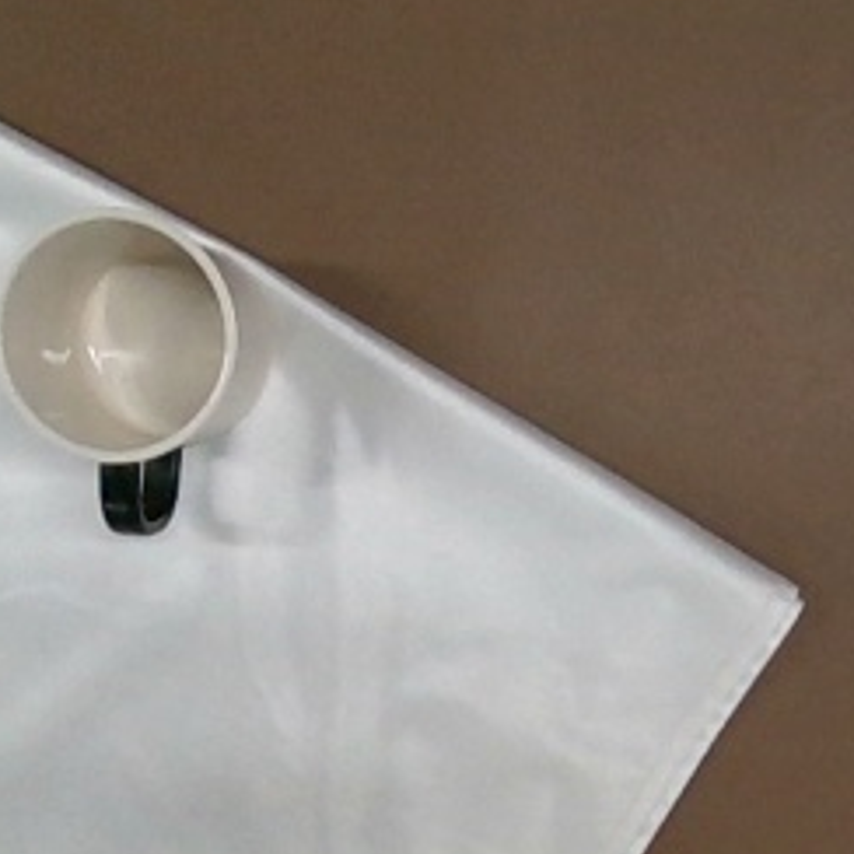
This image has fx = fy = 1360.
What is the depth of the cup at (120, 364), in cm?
60.2
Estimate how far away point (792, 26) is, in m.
0.58
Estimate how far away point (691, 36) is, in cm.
58.3
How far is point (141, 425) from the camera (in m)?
0.60
